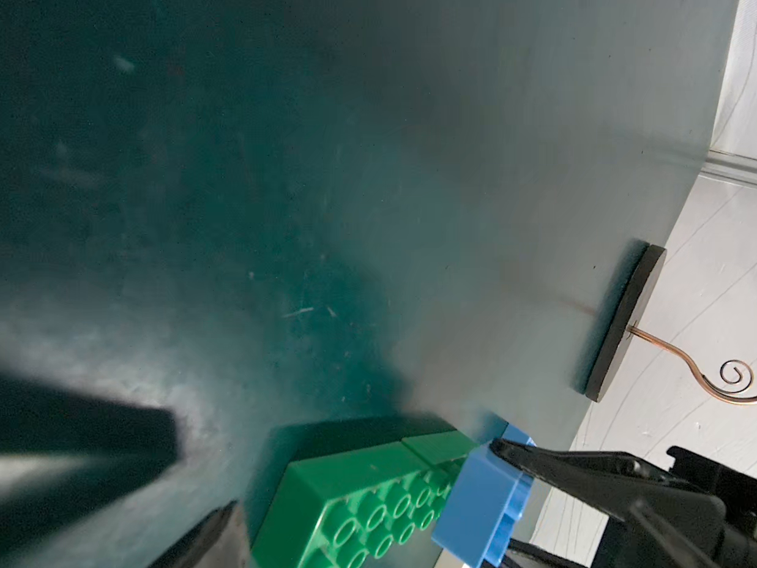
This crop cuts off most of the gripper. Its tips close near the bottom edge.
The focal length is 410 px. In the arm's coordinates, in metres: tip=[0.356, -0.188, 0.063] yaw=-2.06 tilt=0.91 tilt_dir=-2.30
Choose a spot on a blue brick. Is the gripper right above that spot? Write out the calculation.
Blue brick: pixel (491, 490)
Where the gripper would land: (295, 416)
Offset right in the picture ≈ 0.042 m
Offset up in the picture ≈ -0.048 m
Picture right, in the arm's axes = (cos(yaw), sin(yaw)) = (cos(-2.06), sin(-2.06)) = (-0.470, -0.883)
Picture up, in the arm's axes = (-sin(yaw), cos(yaw)) = (0.883, -0.470)
Move = offset right × picture right + offset up × picture up = 0.042 × (-0.470, -0.883) + (-0.048) × (0.883, -0.470) = (-0.062, -0.015) m
New position = tip + move = (0.356, -0.188) + (-0.062, -0.015) = (0.294, -0.203) m
Distance to move = √((-0.062)² + (-0.015)²) = 0.064 m
Lined up (within 0.02 m)? 0.064 ≥ 0.02, so no
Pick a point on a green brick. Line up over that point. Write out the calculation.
Green brick: pixel (352, 503)
Where the gripper would land: (295, 416)
Offset right in the picture ≈ 0.001 m
Offset up in the picture ≈ -0.028 m
Picture right, in the arm's axes = (cos(yaw), sin(yaw)) = (cos(-2.06), sin(-2.06)) = (-0.470, -0.883)
Picture up, in the arm's axes = (-sin(yaw), cos(yaw)) = (0.883, -0.470)
Move = offset right × picture right + offset up × picture up = 0.001 × (-0.470, -0.883) + (-0.028) × (0.883, -0.470) = (-0.025, 0.012) m
New position = tip + move = (0.356, -0.188) + (-0.025, 0.012) = (0.331, -0.176) m
Distance to move = √((-0.025)² + 0.012²) = 0.028 m
Lined up to begin with (within 0.02 m)? 0.028 ≥ 0.02, so no
